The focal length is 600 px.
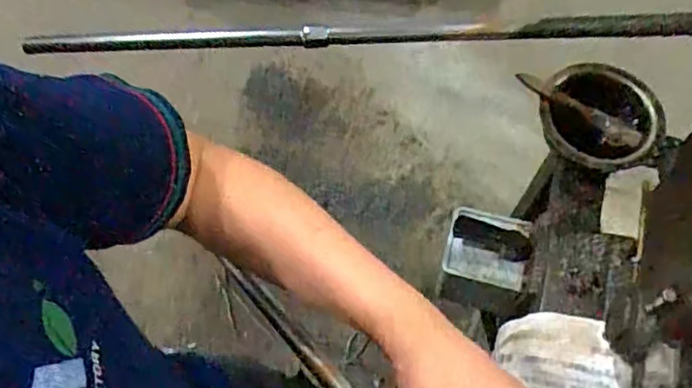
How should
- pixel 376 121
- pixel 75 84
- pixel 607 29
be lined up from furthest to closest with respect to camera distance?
pixel 376 121 > pixel 607 29 > pixel 75 84

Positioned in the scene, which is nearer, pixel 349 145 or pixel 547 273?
pixel 547 273

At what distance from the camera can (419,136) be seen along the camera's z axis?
1734 millimetres

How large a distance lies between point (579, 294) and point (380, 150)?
3.921 feet

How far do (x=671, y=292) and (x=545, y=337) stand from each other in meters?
0.171

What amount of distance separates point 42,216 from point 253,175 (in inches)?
5.02

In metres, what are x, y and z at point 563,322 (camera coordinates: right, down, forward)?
(0.221, 0.131, 0.613)

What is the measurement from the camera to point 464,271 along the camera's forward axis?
715 mm

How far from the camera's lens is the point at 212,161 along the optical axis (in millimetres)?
400

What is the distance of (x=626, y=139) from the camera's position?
27.31 inches

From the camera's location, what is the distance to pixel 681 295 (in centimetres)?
45.5

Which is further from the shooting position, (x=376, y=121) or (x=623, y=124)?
(x=376, y=121)

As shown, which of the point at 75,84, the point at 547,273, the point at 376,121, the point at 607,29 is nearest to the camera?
the point at 75,84

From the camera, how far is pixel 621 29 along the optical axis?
53.9 centimetres

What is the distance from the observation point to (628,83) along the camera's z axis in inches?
27.46

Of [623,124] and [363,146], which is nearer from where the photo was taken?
[623,124]

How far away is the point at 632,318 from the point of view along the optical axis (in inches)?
19.73

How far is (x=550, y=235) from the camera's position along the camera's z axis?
0.705 m

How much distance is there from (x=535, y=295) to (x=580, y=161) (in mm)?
165

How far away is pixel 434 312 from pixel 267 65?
1.779 metres

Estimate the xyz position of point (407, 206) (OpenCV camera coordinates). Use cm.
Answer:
(15.9, 3.3, 156.8)

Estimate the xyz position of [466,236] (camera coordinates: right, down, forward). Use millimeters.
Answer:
(144, 51, 719)

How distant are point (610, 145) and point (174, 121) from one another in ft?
1.748
